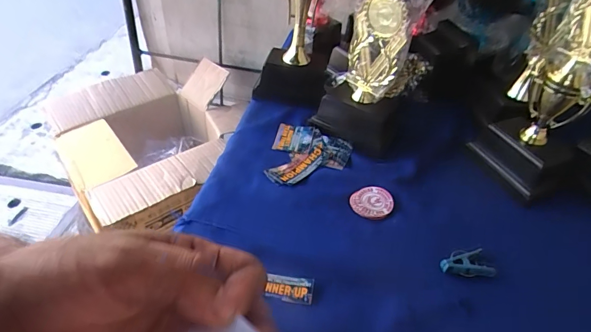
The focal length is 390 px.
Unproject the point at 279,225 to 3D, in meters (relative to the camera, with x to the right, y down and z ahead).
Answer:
(-0.018, 0.067, 0.445)

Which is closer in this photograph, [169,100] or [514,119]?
[514,119]

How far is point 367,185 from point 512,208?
0.177 metres

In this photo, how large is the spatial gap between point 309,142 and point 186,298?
0.408 metres

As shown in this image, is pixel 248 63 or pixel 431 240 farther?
pixel 248 63

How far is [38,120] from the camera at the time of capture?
2089 millimetres

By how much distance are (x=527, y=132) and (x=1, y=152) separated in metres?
2.289

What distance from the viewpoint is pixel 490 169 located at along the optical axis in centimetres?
52.8

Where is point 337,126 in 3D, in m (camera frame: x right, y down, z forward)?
(0.060, -0.056, 0.568)

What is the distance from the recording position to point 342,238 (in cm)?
44.4

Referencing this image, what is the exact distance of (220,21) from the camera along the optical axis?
929 millimetres

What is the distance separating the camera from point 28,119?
209.7cm

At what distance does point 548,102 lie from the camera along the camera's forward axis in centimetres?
47.0

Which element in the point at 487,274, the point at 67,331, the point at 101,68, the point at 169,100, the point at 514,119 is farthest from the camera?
the point at 101,68

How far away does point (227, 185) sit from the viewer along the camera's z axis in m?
0.488

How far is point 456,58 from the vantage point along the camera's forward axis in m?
0.612

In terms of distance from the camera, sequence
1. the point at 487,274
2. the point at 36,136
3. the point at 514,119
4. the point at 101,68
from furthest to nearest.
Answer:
1. the point at 101,68
2. the point at 36,136
3. the point at 514,119
4. the point at 487,274

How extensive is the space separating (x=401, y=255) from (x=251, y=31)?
675mm

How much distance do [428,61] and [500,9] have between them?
5.69 inches

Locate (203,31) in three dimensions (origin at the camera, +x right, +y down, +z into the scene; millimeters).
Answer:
(-220, -321, 942)

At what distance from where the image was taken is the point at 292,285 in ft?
1.286

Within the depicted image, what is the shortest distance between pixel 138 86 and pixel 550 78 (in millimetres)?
818

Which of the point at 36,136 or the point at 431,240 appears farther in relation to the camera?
the point at 36,136
